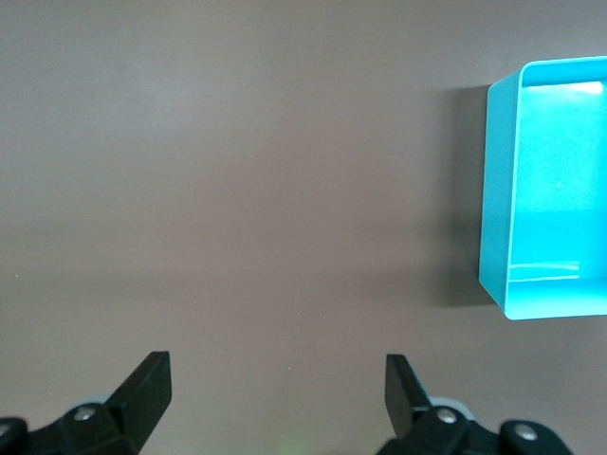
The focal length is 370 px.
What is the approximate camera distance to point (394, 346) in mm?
608

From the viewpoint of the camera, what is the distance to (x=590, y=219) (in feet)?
1.820

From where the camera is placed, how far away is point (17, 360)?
622 mm

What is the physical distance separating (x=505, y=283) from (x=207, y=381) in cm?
49.6

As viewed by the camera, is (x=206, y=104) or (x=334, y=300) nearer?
(x=206, y=104)

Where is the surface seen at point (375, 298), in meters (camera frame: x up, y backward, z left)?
(-0.111, -0.589, -0.111)

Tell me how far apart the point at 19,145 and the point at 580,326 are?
924mm

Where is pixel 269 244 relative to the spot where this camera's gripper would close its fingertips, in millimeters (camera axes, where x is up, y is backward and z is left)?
(36, -407, 45)

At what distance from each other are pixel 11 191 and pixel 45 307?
0.637 ft

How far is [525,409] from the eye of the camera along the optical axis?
2.074 feet

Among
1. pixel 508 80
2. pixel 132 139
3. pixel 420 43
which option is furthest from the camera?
pixel 132 139

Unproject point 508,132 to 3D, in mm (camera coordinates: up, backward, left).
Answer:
(122, -459, -256)

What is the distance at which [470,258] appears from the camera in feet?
1.878

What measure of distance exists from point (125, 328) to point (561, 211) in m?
0.718

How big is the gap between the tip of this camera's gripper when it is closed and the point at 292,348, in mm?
468

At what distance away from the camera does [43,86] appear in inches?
20.52

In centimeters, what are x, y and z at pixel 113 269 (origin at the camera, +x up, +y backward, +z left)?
(-6.5, -58.3, 30.7)

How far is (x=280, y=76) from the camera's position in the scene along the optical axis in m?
0.515

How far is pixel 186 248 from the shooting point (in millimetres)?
574

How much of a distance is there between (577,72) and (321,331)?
0.509 meters

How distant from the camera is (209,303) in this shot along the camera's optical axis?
59.4cm

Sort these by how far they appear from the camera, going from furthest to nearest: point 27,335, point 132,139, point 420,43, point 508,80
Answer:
point 27,335, point 132,139, point 420,43, point 508,80

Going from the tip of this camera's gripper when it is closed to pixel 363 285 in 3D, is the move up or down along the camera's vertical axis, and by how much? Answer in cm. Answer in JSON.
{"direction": "down", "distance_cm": 3.1}

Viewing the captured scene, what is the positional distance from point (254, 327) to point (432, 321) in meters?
0.292

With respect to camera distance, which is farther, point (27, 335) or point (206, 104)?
point (27, 335)

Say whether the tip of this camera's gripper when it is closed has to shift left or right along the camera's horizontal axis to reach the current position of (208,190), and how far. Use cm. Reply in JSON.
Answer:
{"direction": "left", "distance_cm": 13.6}
